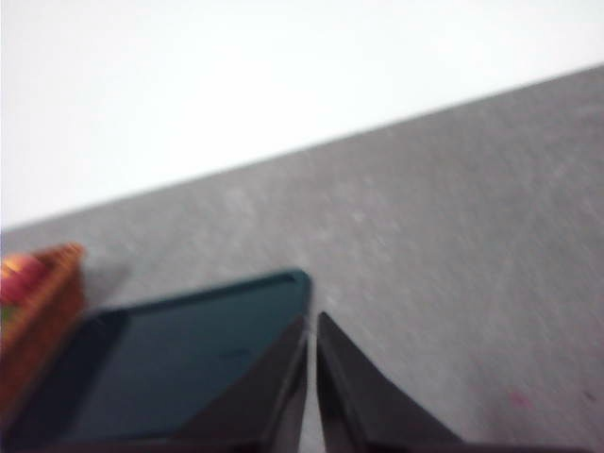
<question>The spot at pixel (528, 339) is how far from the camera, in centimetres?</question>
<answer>Roughly 28.5 cm.</answer>
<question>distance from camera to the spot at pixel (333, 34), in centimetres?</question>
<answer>Roughly 63.6 cm.</answer>
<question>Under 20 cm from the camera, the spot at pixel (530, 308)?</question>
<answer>No.</answer>
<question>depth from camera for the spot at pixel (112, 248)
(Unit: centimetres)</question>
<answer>Roughly 62.2 cm.</answer>
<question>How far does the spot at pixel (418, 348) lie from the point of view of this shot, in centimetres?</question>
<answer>Roughly 30.7 cm.</answer>
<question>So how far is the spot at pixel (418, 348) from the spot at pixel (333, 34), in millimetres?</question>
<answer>Roughly 499 mm.</answer>
